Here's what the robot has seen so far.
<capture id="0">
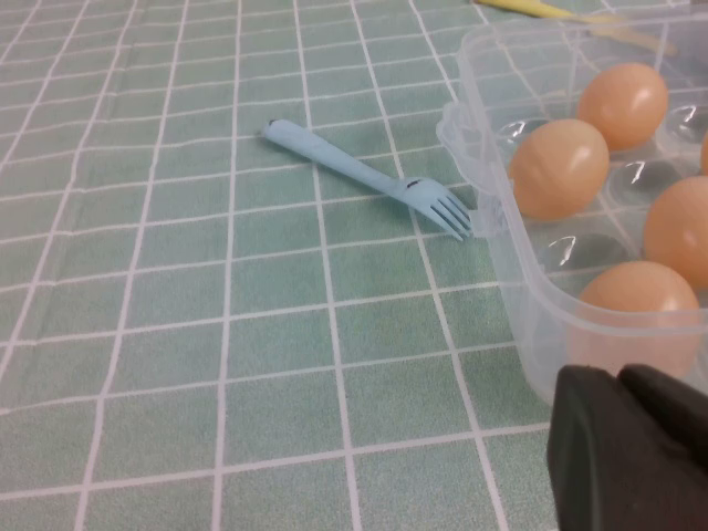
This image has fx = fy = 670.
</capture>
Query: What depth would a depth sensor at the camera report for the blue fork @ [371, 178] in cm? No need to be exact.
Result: 38 centimetres.
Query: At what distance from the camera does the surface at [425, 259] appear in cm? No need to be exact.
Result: 33 centimetres.
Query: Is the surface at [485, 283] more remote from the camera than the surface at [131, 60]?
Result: Nope.
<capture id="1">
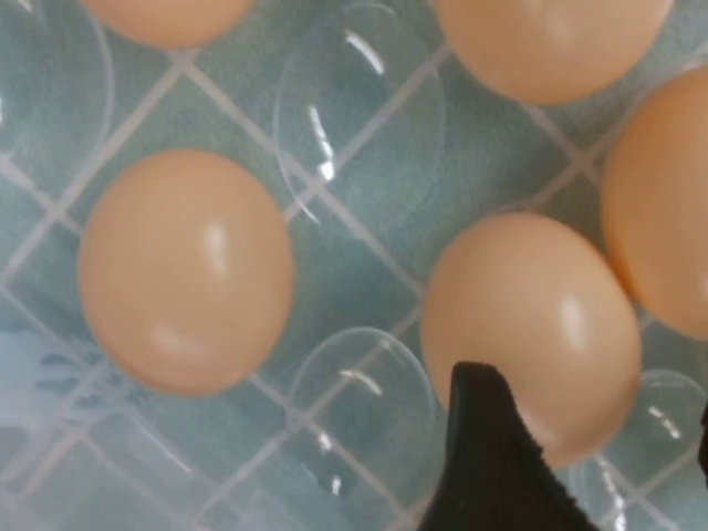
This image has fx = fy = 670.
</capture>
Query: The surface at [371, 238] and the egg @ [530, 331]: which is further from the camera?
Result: The surface at [371, 238].
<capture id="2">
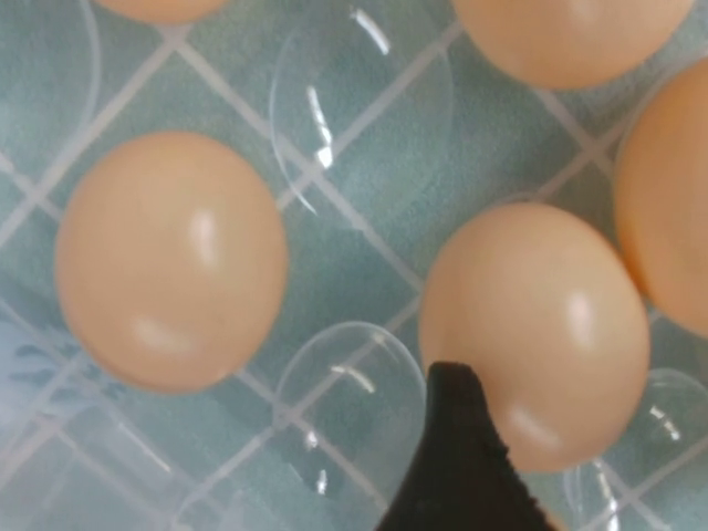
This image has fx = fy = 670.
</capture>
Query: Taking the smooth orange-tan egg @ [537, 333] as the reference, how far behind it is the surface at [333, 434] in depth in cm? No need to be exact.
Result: 6 centimetres.
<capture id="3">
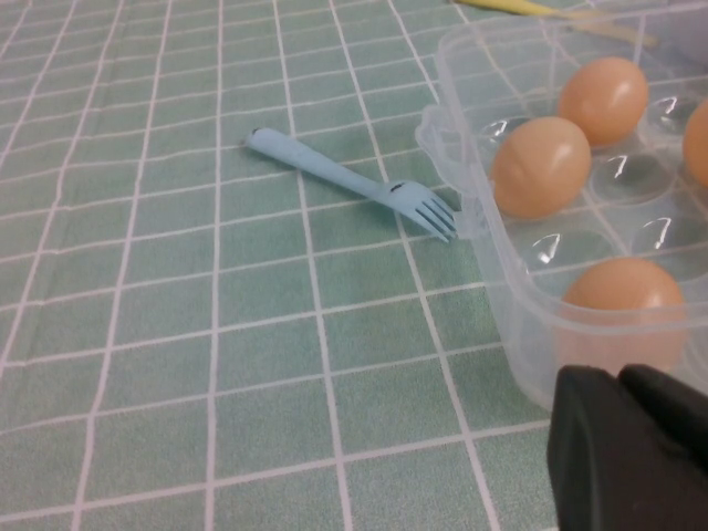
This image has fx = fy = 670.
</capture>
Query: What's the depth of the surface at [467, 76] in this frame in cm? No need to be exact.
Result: 39 centimetres.
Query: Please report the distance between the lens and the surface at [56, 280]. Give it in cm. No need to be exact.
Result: 35 centimetres.
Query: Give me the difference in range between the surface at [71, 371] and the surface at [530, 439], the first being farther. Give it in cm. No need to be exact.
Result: 6 centimetres.
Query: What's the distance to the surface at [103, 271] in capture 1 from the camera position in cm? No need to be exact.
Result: 13 centimetres.
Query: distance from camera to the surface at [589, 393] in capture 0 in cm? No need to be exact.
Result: 10 centimetres.
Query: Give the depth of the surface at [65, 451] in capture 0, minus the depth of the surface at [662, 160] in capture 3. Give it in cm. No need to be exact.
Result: -10 centimetres.
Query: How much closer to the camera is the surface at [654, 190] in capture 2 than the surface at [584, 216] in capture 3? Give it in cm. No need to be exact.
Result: 21 centimetres.
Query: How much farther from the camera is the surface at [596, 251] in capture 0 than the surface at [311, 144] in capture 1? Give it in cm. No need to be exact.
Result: 16 centimetres.
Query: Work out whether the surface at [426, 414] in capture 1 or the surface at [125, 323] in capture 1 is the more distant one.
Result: The surface at [426, 414] in capture 1.
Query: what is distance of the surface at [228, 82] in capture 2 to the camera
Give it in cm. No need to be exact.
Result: 15 centimetres.
